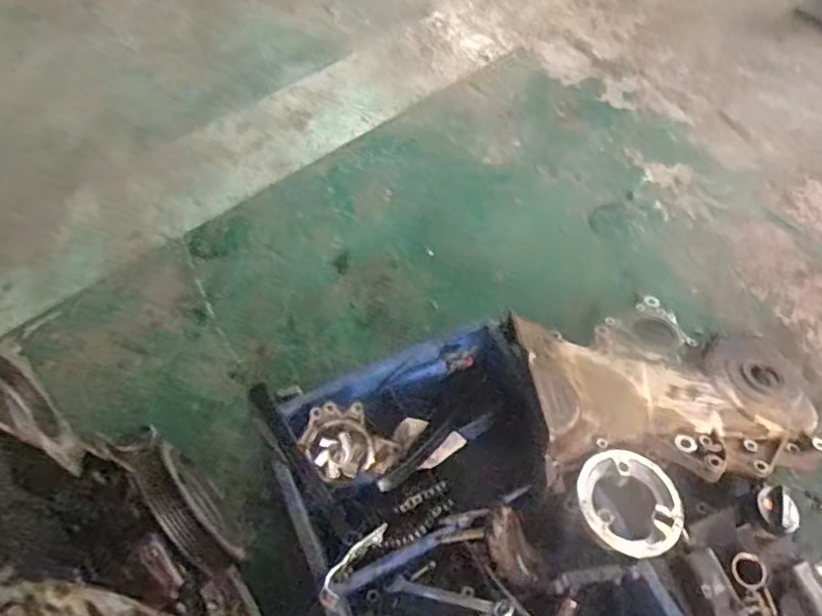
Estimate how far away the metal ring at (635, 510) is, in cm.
72.1
